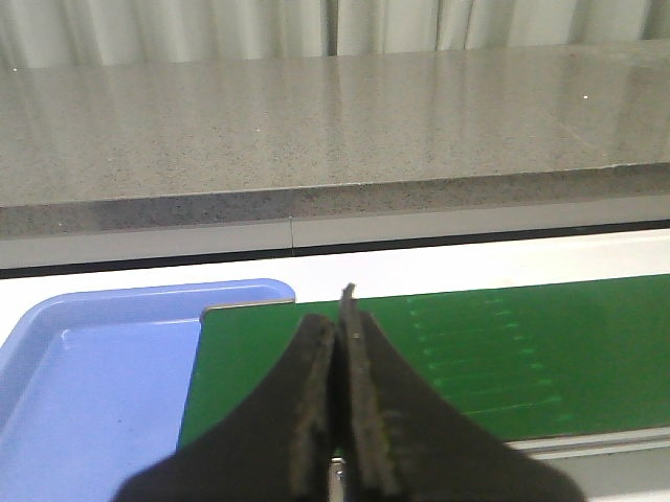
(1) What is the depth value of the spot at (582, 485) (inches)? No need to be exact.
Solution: Approx. 14 inches.
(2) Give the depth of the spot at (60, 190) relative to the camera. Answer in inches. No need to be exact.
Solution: Approx. 23 inches.
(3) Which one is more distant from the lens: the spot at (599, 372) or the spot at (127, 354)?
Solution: The spot at (127, 354).
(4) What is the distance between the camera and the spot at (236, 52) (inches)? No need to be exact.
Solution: Approx. 44 inches.
